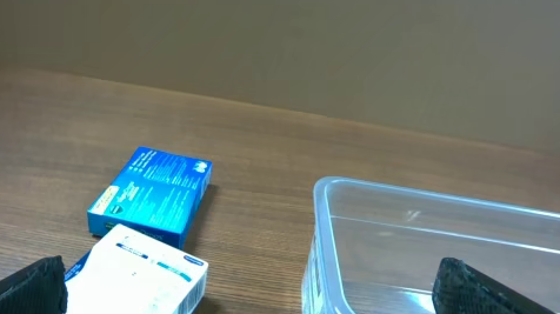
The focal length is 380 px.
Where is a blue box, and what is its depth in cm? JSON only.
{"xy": [150, 193], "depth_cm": 35.2}
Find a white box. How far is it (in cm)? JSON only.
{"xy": [137, 289], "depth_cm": 24.1}
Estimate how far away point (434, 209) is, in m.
0.29
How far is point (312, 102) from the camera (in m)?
0.63
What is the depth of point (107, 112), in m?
0.54
